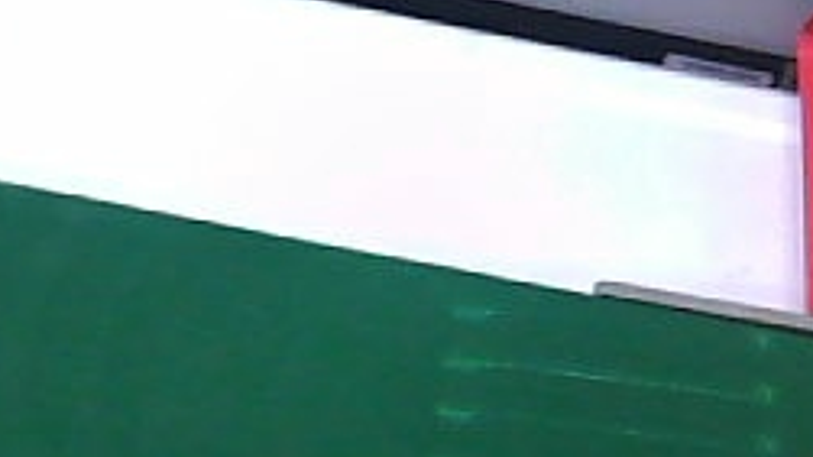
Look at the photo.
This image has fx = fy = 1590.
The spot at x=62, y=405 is 7 cm above the tabletop.
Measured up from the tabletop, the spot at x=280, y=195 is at 0 cm.
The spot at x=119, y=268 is 7 cm above the tabletop.
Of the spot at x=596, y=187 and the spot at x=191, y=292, the spot at x=191, y=292 is higher.
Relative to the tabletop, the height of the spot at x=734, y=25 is 2 cm.
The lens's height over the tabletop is 36 cm.
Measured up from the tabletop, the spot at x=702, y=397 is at 7 cm.
